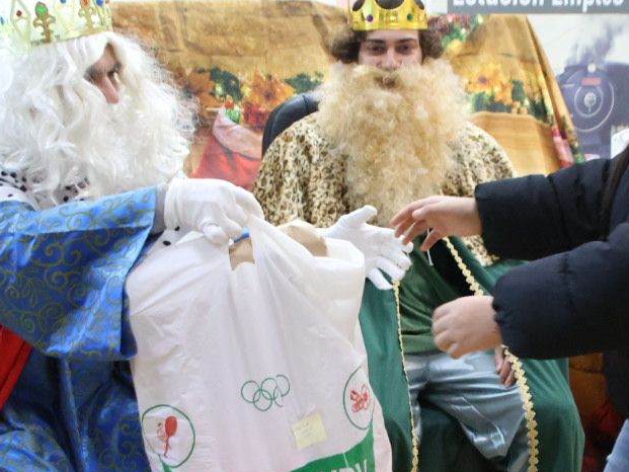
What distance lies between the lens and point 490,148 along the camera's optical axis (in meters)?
2.80

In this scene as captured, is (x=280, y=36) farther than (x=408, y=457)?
Yes

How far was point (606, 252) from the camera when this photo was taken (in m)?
1.33

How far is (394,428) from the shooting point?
2.34 m

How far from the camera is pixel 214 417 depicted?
1.83 m

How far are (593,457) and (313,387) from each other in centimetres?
179

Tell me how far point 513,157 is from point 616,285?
229 cm

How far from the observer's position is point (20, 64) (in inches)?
87.2

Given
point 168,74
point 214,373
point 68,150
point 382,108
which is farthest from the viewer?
point 168,74

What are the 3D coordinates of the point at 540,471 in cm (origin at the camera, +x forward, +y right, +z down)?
(239, 48, 50)

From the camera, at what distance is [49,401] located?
86.8 inches

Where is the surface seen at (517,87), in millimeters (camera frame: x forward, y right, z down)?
(3681, 658, -481)

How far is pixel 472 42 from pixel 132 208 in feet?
6.60

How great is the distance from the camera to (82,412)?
2141mm

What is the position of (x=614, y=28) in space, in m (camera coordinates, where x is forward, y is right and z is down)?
(4.17, 1.11, -0.77)

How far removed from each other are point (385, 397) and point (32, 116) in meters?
0.88

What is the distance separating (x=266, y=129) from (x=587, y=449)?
1402mm

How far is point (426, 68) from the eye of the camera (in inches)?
108

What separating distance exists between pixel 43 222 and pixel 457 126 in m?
1.12

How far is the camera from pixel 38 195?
217 centimetres

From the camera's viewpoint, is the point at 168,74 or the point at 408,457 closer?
the point at 408,457

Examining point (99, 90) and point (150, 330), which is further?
point (99, 90)

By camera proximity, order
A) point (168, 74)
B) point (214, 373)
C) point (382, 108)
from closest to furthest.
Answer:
1. point (214, 373)
2. point (382, 108)
3. point (168, 74)
